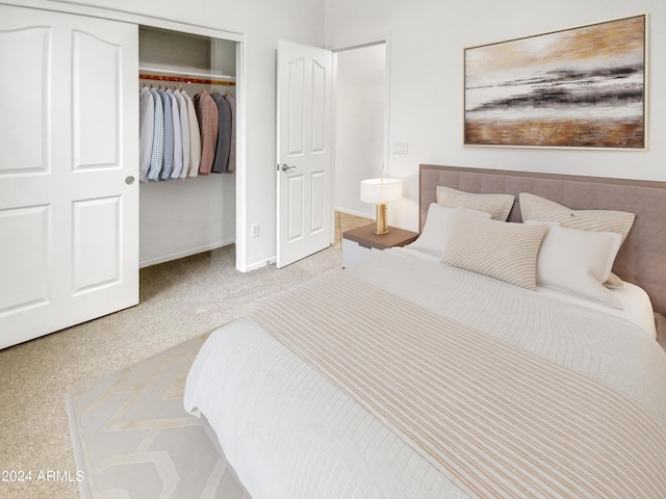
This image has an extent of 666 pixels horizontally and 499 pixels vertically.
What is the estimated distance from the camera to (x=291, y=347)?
1.52m

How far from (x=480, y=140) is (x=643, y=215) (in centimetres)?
114

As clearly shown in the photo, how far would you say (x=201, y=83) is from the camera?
3893mm

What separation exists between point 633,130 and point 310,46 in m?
2.72

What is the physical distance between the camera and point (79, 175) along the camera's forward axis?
103 inches

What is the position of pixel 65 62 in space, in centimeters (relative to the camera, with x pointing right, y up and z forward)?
(-156, 109, 246)

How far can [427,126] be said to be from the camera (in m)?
3.35

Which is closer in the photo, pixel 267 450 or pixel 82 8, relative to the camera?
pixel 267 450

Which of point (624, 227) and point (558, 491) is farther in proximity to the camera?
point (624, 227)

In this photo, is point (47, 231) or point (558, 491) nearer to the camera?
point (558, 491)

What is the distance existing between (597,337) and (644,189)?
1.15 meters

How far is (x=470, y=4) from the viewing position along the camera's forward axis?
9.70 feet

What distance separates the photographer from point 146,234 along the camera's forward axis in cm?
388

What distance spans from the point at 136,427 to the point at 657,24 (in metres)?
3.27

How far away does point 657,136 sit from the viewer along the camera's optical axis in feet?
7.57

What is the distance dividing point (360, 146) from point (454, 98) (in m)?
2.62

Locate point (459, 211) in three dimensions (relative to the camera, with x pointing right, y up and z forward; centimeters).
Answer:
(80, 24, 265)

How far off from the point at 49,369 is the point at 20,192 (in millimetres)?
1008

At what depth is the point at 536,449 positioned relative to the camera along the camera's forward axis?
1.03 m

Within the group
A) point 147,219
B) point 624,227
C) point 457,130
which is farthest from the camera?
point 147,219

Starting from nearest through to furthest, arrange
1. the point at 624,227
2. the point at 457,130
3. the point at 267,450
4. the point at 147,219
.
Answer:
the point at 267,450
the point at 624,227
the point at 457,130
the point at 147,219

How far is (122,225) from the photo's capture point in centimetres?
289

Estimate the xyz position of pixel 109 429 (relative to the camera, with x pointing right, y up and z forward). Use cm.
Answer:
(-96, -78, 182)
